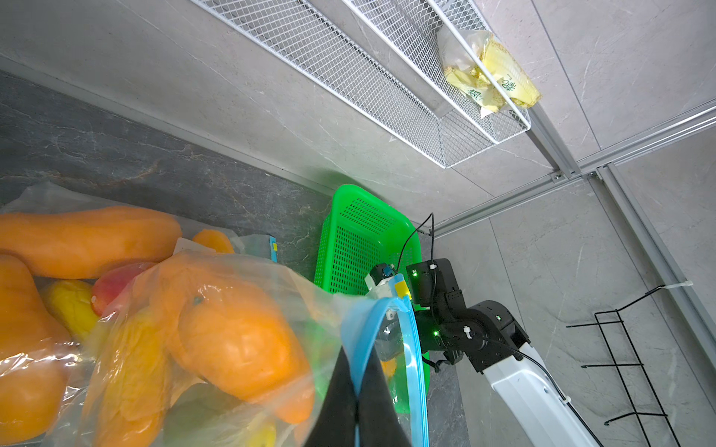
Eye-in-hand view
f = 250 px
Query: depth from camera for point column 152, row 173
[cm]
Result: 39 cm
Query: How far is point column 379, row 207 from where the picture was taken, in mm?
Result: 590 mm
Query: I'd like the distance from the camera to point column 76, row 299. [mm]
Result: 265 mm
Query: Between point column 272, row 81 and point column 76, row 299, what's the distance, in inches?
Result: 14 in
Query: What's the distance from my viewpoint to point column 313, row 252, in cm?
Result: 53 cm
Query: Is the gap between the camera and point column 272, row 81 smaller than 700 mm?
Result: yes
